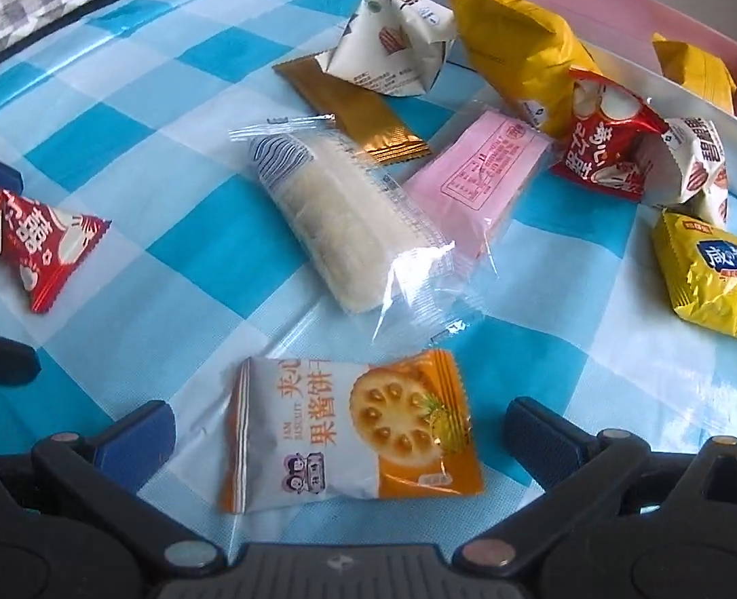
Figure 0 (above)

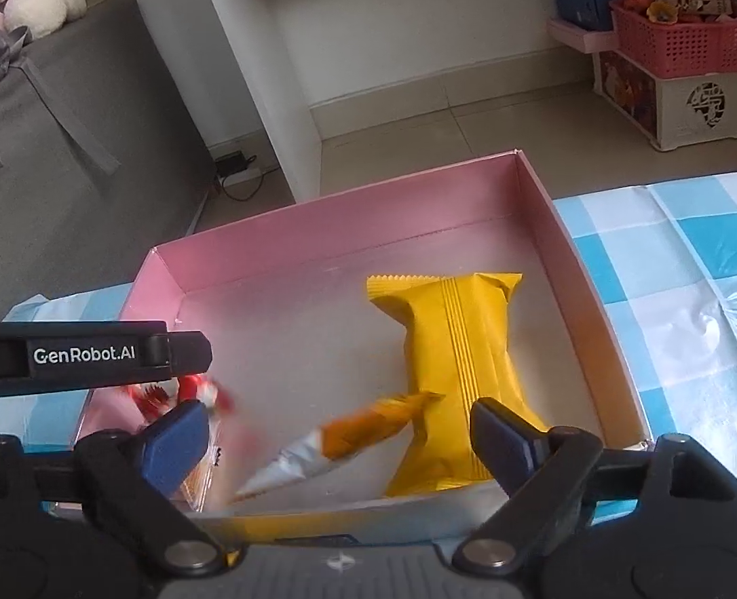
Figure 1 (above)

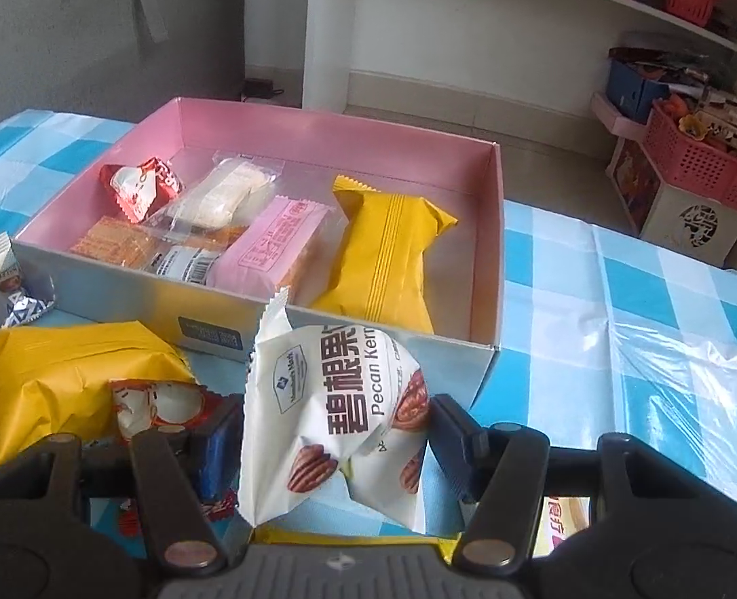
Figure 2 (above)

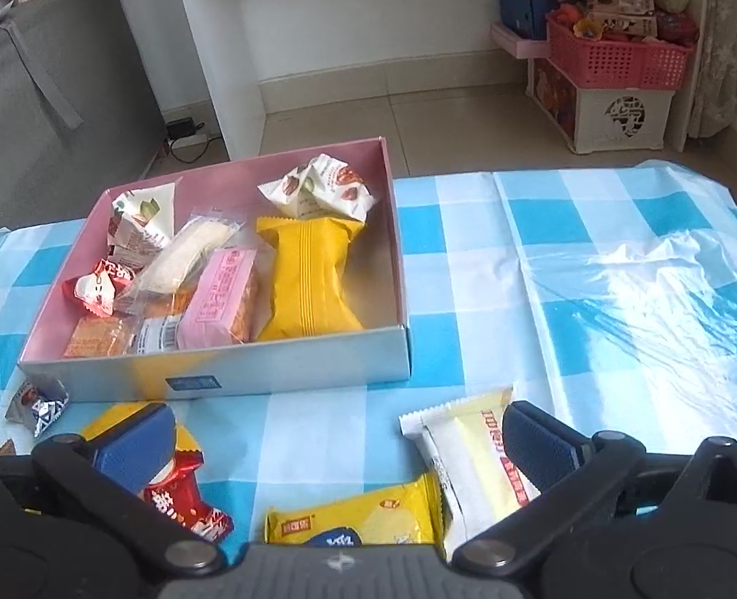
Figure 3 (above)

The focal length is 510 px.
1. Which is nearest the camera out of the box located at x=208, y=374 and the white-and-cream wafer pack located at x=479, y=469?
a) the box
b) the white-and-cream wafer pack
b) the white-and-cream wafer pack
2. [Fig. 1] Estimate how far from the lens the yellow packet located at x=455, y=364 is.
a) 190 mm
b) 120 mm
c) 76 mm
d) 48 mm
a) 190 mm
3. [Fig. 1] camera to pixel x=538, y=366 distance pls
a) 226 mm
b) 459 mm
a) 226 mm
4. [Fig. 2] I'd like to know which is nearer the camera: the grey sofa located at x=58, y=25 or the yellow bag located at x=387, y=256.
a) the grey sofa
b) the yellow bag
b) the yellow bag
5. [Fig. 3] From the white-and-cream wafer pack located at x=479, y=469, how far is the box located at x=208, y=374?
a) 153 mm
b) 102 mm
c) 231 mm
a) 153 mm
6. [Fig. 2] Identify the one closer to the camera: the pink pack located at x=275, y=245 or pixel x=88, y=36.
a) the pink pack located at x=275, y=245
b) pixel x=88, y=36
a) the pink pack located at x=275, y=245
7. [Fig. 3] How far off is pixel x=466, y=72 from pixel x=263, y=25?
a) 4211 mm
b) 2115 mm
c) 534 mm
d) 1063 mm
c) 534 mm
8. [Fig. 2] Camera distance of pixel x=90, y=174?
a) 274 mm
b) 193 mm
a) 274 mm
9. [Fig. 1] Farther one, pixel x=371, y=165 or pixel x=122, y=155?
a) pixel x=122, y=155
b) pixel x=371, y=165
b) pixel x=371, y=165
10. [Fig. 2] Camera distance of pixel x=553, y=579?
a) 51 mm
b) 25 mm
a) 51 mm
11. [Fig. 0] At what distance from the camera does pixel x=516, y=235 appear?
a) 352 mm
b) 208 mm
b) 208 mm
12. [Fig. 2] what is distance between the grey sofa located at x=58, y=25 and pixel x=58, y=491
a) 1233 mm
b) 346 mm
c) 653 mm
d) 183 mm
c) 653 mm
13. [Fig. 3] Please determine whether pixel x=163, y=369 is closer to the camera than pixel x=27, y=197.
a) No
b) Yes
b) Yes
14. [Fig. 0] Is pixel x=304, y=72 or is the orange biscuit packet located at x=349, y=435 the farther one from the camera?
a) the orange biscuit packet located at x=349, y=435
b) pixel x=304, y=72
b) pixel x=304, y=72
